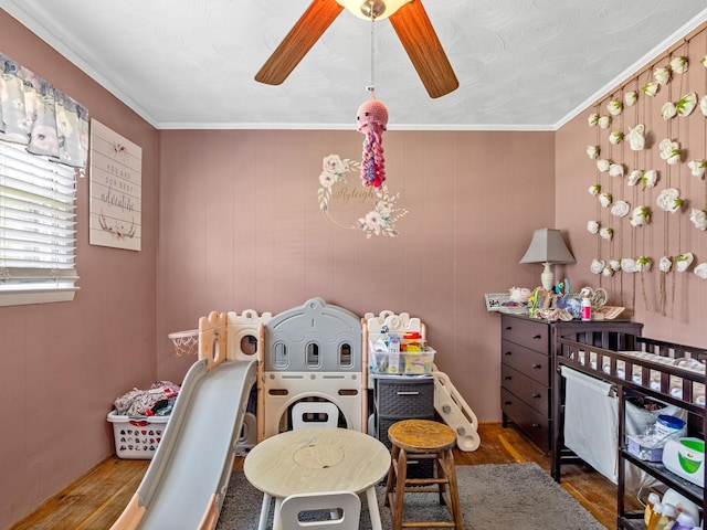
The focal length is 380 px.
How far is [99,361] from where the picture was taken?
8.16 ft

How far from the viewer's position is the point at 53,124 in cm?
201

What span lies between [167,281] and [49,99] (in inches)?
61.4

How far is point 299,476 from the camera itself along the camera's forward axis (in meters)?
1.58

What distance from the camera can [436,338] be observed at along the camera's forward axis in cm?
320

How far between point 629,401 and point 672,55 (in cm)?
190

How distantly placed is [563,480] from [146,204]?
11.6 ft

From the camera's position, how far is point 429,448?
1.79 metres

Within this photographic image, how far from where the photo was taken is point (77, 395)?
89.7 inches

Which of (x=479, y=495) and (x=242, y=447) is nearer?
(x=479, y=495)

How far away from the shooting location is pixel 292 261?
3.18 metres

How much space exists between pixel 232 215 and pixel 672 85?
306 centimetres

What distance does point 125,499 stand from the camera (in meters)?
2.13

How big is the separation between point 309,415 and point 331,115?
2386mm

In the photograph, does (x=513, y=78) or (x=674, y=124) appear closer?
(x=674, y=124)

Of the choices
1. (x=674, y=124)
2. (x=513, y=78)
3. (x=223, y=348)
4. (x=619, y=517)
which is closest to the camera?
(x=619, y=517)

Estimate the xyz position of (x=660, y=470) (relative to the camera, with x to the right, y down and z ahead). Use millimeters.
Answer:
(1277, 859, 1573)

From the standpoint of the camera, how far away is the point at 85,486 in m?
2.23

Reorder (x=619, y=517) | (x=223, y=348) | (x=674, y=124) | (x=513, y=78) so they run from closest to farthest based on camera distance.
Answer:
(x=619, y=517), (x=674, y=124), (x=513, y=78), (x=223, y=348)

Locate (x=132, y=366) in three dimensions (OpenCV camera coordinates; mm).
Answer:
(-1663, 759, 2834)

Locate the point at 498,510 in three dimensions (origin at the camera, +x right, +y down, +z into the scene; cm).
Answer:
(78, 132, 202)

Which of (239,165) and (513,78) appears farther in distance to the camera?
(239,165)

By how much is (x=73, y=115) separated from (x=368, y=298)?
7.59 ft
